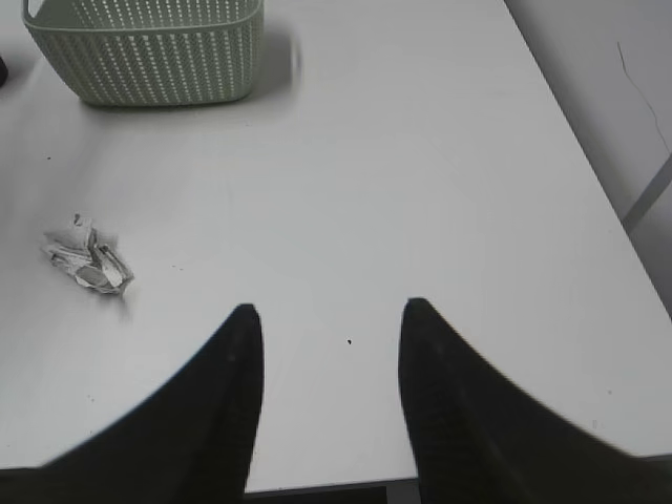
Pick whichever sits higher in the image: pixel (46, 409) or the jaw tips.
the jaw tips

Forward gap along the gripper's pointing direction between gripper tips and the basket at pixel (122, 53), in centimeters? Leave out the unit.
37.4

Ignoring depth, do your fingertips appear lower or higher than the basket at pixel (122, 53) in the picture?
lower

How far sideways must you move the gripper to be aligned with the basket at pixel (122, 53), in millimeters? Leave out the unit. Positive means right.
-174

